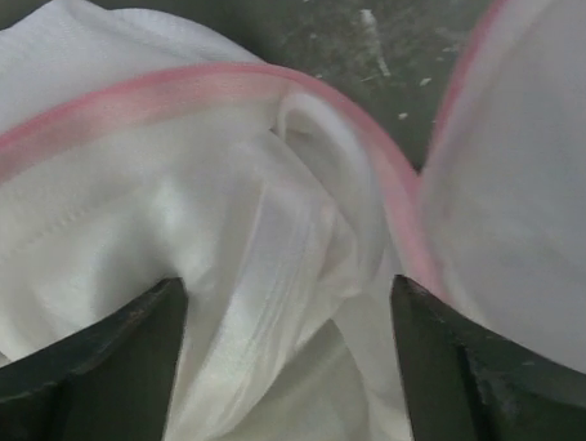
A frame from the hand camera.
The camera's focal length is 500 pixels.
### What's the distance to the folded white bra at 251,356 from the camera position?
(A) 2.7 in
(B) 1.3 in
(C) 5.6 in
C

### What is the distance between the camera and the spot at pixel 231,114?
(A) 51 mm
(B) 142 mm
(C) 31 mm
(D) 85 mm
B

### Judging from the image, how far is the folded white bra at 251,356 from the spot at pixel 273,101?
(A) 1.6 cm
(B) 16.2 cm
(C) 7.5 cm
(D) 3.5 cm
C

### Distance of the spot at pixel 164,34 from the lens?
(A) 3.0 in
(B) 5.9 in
B

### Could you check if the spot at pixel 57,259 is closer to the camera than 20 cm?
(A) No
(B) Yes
B

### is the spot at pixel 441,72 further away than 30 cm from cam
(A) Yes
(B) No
B

